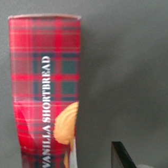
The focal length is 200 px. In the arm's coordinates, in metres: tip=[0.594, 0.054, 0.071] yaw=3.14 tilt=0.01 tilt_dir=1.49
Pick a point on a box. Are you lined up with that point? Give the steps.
Box: pixel (45, 106)
Where the gripper would land: (50, 143)
Gap right in the image ~ 0.000 m
Gap up in the image ~ 0.040 m
Image right, in the arm's axes = (cos(yaw), sin(yaw)) = (cos(3.14), sin(3.14)) = (-1.000, 0.002)
Image up, in the arm's axes = (-sin(yaw), cos(yaw)) = (-0.002, -1.000)
Move = gap right * image right + gap up * image up = 0.000 * (-1.000, 0.002) + 0.040 * (-0.002, -1.000) = (0.000, -0.040) m
Goal = tip + move = (0.594, 0.054) + (0.000, -0.040) = (0.594, 0.014) m
Length of the move = sqrt(0.000**2 + (-0.040)**2) = 0.040 m
Lined up (within 0.02 m)? 0.040 >= 0.02, so no
